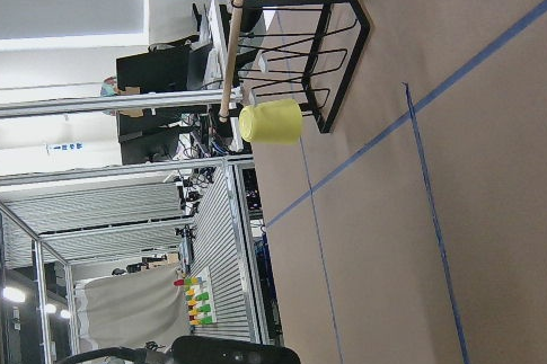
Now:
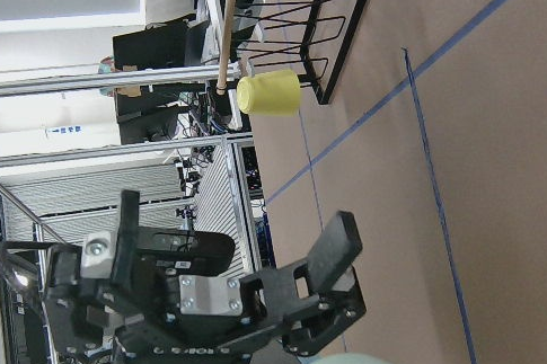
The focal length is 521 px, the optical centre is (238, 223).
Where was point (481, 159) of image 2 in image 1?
[481, 195]
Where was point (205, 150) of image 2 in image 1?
[206, 171]
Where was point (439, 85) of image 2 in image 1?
[439, 120]
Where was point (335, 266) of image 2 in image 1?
moved
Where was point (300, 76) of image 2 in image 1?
[302, 104]
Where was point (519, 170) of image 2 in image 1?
[519, 208]
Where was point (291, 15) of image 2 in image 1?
[293, 47]
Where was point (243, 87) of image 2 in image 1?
[245, 116]
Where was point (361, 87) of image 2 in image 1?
[362, 118]
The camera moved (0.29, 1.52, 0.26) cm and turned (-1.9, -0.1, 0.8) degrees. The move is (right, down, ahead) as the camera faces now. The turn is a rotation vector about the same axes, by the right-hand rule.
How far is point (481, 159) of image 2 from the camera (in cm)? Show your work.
Match in image 1: (481, 195)
Lens distortion: small
Corrected for the turn = (481, 195) rotated by (1.9, 0.1, -0.8) degrees = (482, 174)
Disparity in y = 174 - 159 = 15 px
Pixels from centre = 174 - 223 = -49 px
Depth = (focal length * move down - pixels from centre * move ahead) / disparity = (521 * 1.52 - (-49) * 0.26) / 15 = (791.92 - (-12.74)) / 15 = 804.66 / 15 = 53.6 cm
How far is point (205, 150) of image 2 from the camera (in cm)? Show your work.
Match in image 1: (206, 171)
Lens distortion: small
Corrected for the turn = (206, 171) rotated by (1.9, 0.1, -0.8) degrees = (206, 154)
Disparity in y = 154 - 150 = 4 px, too small to triangulate
Depth: about 236.6 cm
